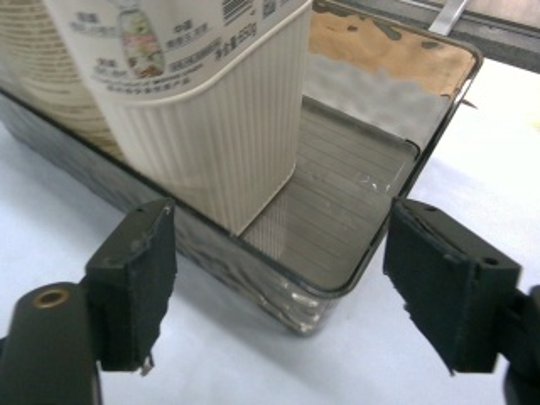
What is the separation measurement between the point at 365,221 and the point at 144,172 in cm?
13.4

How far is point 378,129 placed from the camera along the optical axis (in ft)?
0.845

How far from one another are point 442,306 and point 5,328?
0.214 m

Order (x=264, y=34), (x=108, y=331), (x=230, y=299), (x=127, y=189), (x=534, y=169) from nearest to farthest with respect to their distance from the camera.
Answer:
(x=108, y=331), (x=264, y=34), (x=127, y=189), (x=230, y=299), (x=534, y=169)

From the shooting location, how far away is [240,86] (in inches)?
5.30

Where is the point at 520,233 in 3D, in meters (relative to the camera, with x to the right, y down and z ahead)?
(0.145, 0.018, 0.221)

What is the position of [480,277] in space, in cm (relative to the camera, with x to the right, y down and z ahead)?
(3.9, 1.4, 7.0)

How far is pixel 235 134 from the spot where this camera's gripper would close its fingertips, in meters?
0.054

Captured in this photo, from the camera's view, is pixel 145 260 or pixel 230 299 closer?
pixel 145 260

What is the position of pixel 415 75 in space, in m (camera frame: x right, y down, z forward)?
(0.084, -0.073, 0.216)

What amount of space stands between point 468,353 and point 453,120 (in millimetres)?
228

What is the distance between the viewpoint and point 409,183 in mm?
146

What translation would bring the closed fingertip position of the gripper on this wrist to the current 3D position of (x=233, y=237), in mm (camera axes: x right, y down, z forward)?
(-15, 4, 19)

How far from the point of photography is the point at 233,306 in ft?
0.640

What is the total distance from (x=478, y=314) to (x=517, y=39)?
1583 mm

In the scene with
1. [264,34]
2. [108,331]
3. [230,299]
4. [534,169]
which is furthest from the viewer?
[534,169]

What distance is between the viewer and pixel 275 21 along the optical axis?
0.130 meters

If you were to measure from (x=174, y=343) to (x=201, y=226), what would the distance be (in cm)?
7.9

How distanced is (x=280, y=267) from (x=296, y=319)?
5.4cm

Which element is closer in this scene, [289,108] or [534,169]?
[289,108]

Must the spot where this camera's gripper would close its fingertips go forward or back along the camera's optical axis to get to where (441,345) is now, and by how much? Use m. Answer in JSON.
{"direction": "back", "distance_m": 0.033}

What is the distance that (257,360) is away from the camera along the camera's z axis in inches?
7.15

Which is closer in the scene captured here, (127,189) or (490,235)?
(127,189)

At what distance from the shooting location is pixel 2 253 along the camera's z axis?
210mm

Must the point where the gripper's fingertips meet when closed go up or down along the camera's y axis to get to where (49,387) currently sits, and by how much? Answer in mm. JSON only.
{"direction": "down", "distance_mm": 17}

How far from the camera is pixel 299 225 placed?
22.1 cm

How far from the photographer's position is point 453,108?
16.6 centimetres
